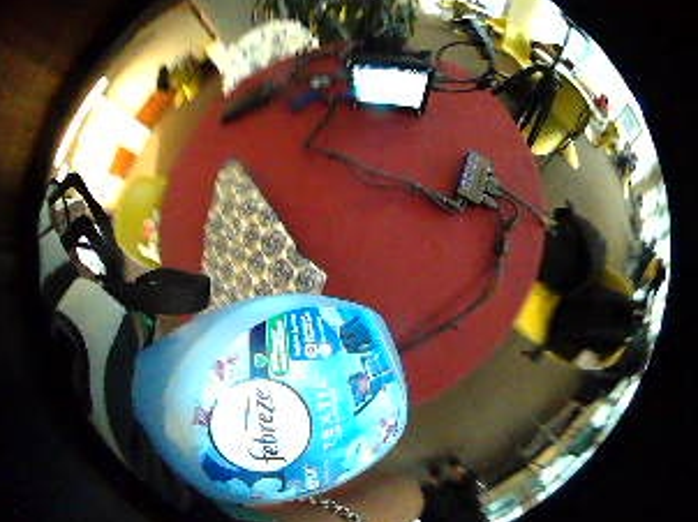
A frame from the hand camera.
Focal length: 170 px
Prompt: How far from the camera would you say pixel (500, 181) is? Report lengths in mm. Roughly is fine. Just the number.
Response: 184

Prompt: Depth check: which is nearer the camera, pixel (449, 179) or pixel (225, 195)?
Response: pixel (449, 179)

Prompt: How much distance lies between pixel (449, 179) and pixel (306, 241), point to point? Report lengths in mm. Roughly is fine. Just the number.
Response: 219

Prompt: Pixel (306, 241) — depth? Report lengths in mm. Roughly is fine. Just the number.
Response: 239

Prompt: Pixel (500, 245): more than 340 mm from the lens or not?
Response: no

Prompt: Compute the depth of pixel (380, 250) in camera coordinates. Report lengths in mm. Roughly is fine. Just the number.
Response: 220

Prompt: How much distance separates the camera from pixel (421, 123)? Report lengths in mm. Roughly is fine. Just the number.
Response: 202

Prompt: Please give distance of pixel (225, 195) from pixel (500, 245). Report lengths in mm. Roughly is fine. Just the number.
Response: 433

